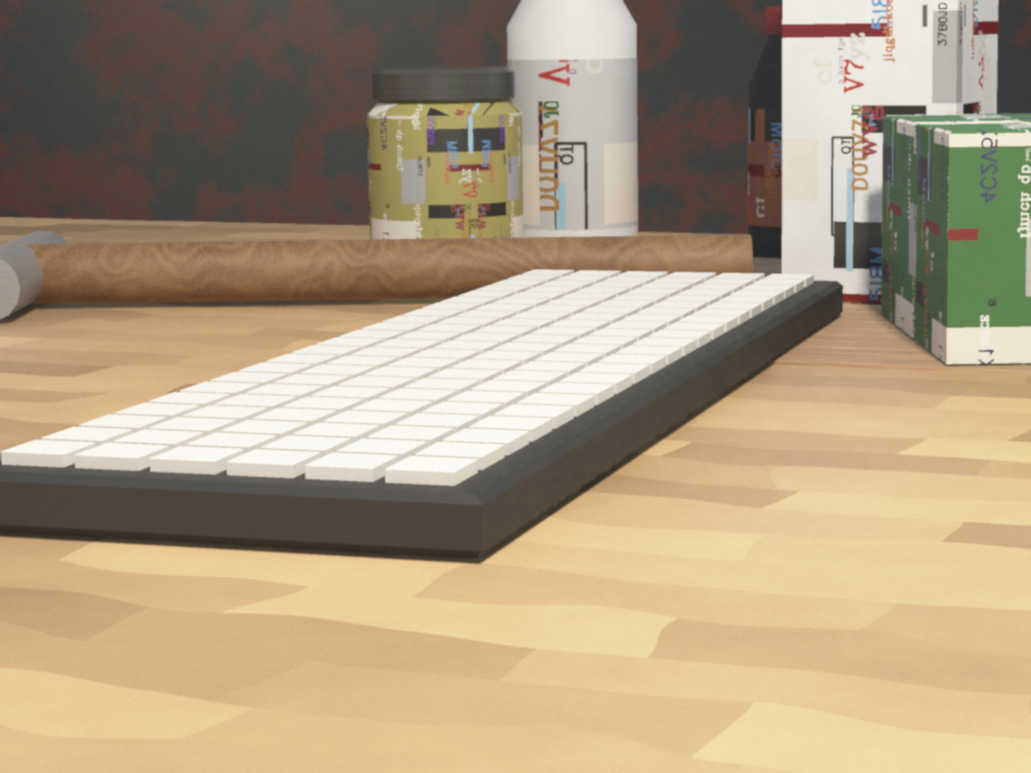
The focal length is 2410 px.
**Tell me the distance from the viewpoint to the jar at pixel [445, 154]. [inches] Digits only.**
41.3

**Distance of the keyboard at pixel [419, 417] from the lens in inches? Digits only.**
23.4

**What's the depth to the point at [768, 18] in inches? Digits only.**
45.1

